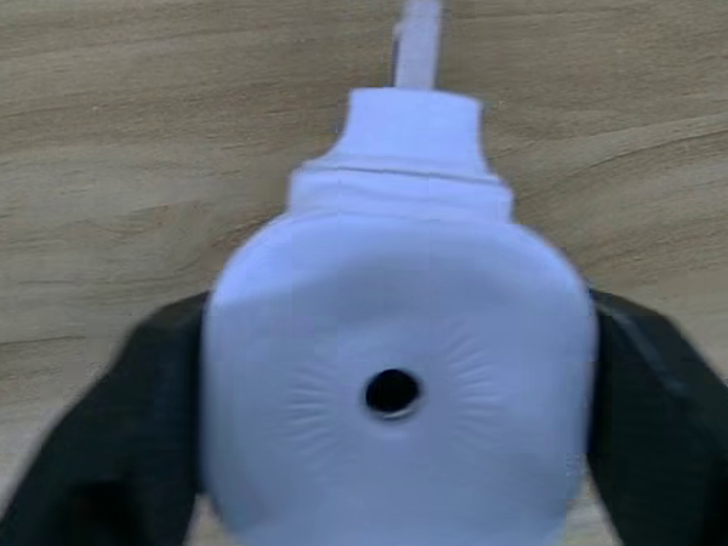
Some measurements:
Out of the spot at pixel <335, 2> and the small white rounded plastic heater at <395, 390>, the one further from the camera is the spot at pixel <335, 2>.
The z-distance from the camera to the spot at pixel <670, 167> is 11.3 centimetres.
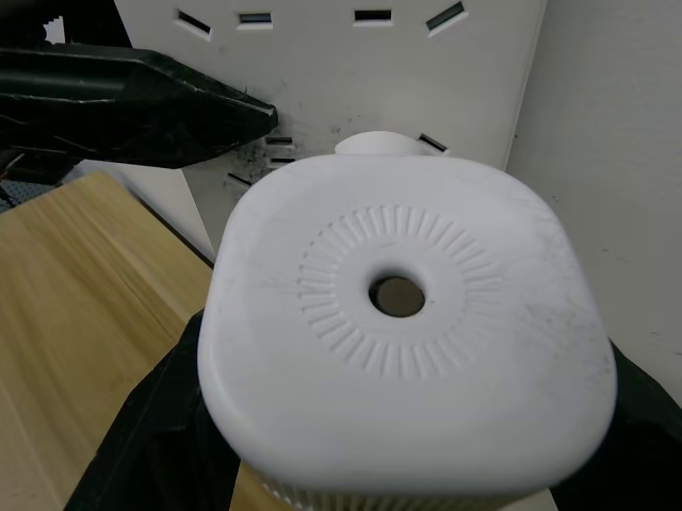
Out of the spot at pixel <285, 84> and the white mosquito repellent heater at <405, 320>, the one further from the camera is the spot at pixel <285, 84>.
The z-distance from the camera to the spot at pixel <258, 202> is 6.9 centimetres.
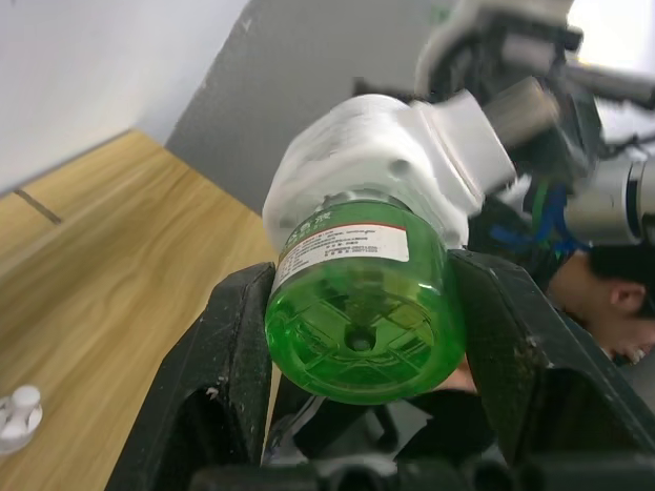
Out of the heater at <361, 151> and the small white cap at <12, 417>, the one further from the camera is the small white cap.
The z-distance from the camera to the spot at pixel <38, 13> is 25.9 centimetres.
